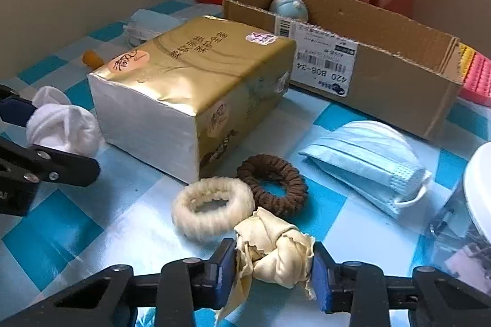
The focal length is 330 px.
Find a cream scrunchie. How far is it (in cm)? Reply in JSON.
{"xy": [194, 224], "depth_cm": 17.4}
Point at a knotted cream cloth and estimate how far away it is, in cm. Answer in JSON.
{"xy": [273, 252], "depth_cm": 13.7}
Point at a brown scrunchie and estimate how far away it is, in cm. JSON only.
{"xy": [263, 166], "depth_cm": 21.7}
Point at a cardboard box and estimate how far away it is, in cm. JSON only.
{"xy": [389, 66], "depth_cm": 24.9}
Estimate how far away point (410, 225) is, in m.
0.21
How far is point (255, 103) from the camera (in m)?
0.24
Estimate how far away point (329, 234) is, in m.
0.20
